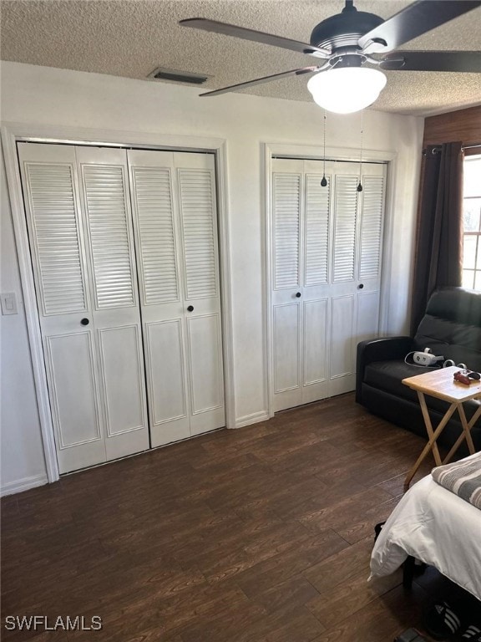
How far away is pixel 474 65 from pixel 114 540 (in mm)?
2791

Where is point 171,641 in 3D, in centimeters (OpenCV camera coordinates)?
(-28, 131, 175)

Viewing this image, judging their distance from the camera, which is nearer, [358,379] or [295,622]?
[295,622]

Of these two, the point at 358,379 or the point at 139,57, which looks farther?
the point at 358,379

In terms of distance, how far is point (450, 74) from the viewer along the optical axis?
2721 mm

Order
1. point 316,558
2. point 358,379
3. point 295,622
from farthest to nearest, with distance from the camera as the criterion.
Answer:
point 358,379 > point 316,558 > point 295,622

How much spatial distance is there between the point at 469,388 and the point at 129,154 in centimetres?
259

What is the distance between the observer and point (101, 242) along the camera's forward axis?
9.25 feet

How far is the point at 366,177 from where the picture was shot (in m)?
3.84

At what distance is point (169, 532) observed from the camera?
237 centimetres

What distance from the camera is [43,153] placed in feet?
8.45

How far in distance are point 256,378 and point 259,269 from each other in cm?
91

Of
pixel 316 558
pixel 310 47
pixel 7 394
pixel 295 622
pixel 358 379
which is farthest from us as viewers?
pixel 358 379

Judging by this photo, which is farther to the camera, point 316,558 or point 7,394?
point 7,394

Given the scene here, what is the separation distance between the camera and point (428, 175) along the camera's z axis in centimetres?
395

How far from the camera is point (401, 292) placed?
4.29 meters

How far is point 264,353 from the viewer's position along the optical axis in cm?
357

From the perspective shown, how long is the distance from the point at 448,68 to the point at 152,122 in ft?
5.94

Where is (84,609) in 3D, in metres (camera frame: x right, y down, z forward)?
(-0.70, 1.29, 1.91)

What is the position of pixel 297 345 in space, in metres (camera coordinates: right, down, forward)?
(0.51, 0.22, 3.79)

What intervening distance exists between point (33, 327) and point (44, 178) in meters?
0.91

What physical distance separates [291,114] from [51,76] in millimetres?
1721

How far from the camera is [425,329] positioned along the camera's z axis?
382 cm
